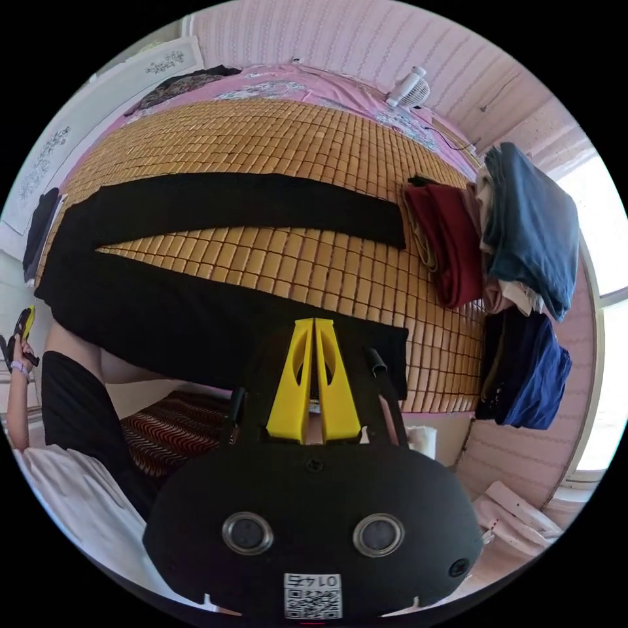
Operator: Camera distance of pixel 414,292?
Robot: about 33.5 centimeters
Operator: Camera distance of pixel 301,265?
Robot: about 29.8 centimeters
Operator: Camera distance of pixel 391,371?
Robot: about 29.6 centimeters
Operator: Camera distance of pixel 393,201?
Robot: about 36.6 centimeters
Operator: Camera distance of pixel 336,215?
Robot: about 32.0 centimeters
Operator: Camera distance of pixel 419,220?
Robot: about 32.8 centimeters
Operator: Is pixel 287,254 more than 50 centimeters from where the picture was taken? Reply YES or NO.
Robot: NO
